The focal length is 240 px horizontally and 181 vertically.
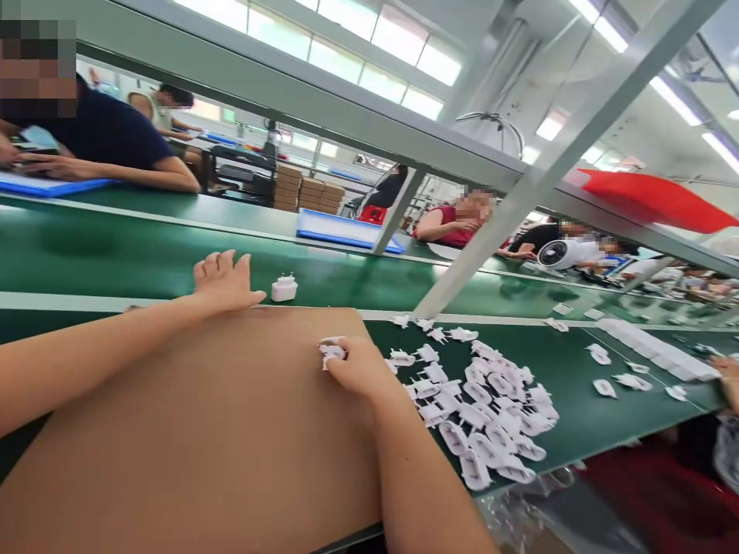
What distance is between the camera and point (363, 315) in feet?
1.777

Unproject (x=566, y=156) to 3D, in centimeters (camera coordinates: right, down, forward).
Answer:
(28.4, -23.0, 34.4)

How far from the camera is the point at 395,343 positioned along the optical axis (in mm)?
486

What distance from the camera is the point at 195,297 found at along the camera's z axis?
35.2 cm

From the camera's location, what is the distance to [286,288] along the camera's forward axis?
1.651ft

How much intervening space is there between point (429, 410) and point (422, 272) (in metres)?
0.874

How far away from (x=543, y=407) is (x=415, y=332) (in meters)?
0.283

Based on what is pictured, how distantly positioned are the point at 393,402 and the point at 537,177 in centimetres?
47.0

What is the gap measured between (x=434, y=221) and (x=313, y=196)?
2271 millimetres

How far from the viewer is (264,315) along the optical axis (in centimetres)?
47.4

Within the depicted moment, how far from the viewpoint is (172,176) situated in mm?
905

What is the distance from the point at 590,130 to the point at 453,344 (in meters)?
0.525

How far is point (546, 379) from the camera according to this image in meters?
0.612

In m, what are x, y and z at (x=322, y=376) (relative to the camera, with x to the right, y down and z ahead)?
(-0.071, 0.198, 0.363)

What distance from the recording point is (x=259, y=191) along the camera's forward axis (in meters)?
3.298

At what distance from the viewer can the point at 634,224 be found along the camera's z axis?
1.968ft

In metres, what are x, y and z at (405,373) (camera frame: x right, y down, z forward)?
(0.064, 0.227, 0.426)
